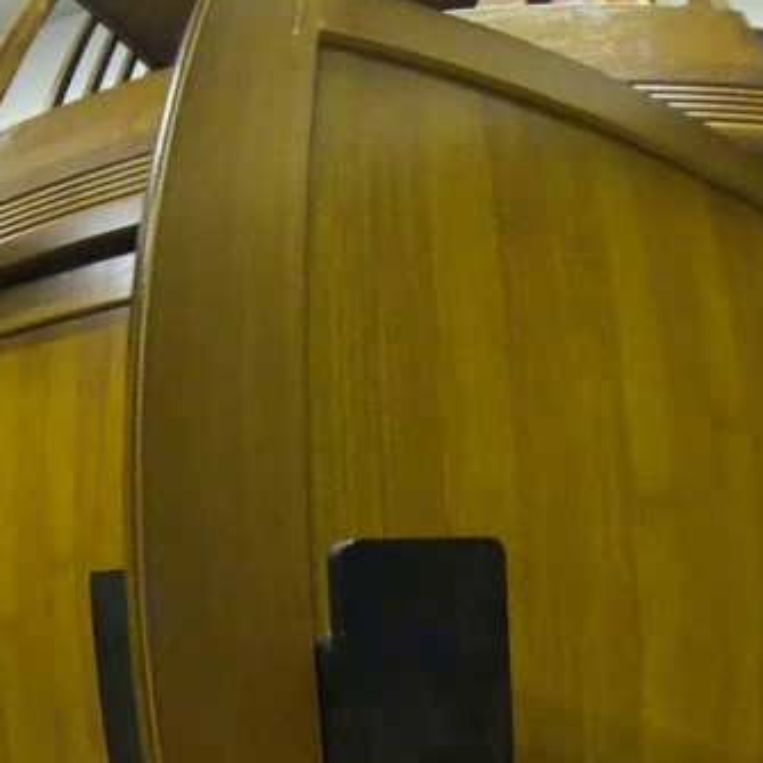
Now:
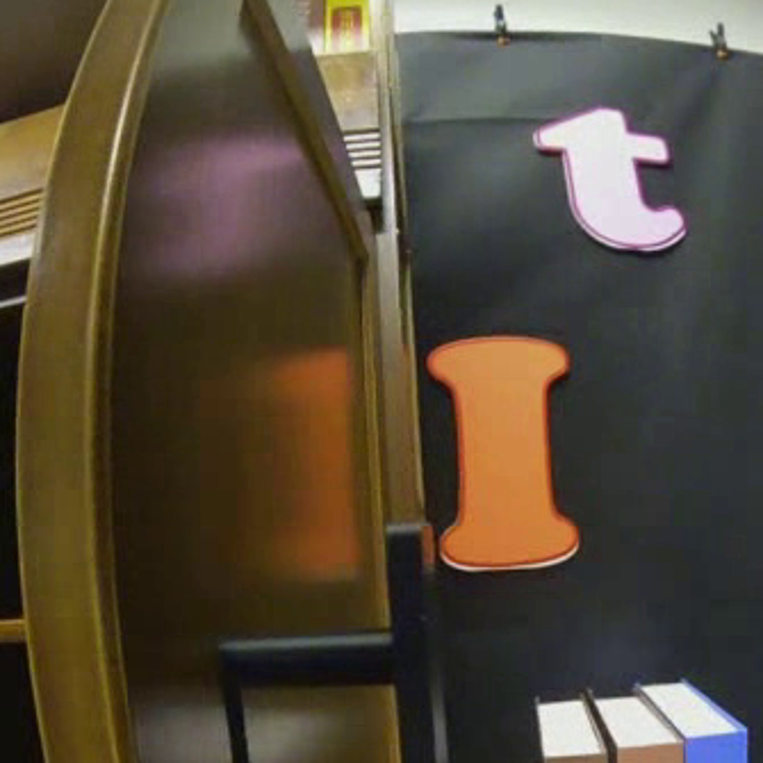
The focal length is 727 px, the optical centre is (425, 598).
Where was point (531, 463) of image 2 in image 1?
out of view
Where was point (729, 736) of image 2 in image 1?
out of view
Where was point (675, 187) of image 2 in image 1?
out of view
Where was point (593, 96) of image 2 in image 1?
out of view
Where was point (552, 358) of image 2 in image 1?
out of view
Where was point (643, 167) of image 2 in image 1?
out of view
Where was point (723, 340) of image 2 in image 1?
out of view
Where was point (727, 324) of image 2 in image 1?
out of view
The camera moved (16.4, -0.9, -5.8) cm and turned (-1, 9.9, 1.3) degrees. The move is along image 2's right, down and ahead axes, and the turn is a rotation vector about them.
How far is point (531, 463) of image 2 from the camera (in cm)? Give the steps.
In image 1: out of view, so can't triangulate
Depth by eye: about 84.3 cm
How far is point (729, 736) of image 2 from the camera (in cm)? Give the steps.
In image 1: out of view, so can't triangulate
Depth by eye: about 38.5 cm
